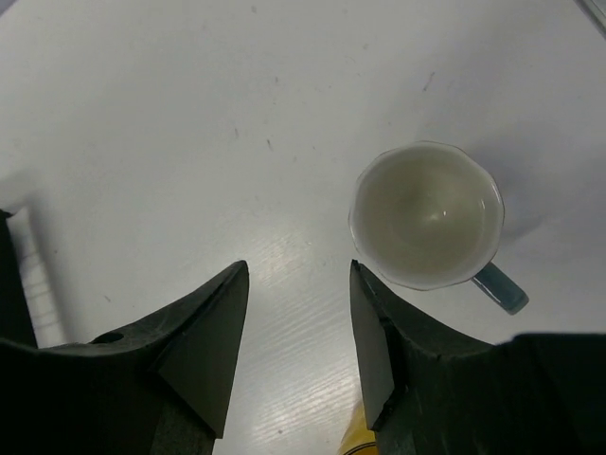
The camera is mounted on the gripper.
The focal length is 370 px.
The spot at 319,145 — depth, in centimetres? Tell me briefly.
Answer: The z-distance from the camera to the spot at 319,145 is 34.1 centimetres.
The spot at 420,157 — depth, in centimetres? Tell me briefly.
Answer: The z-distance from the camera to the spot at 420,157 is 21.5 centimetres.
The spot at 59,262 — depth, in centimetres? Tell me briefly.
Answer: The z-distance from the camera to the spot at 59,262 is 41.3 centimetres.
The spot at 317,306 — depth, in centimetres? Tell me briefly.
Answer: The z-distance from the camera to the spot at 317,306 is 33.8 centimetres.
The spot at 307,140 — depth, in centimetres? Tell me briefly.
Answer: The z-distance from the camera to the spot at 307,140 is 34.4 centimetres.
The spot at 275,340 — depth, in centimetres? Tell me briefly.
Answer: The z-distance from the camera to the spot at 275,340 is 34.8 centimetres.
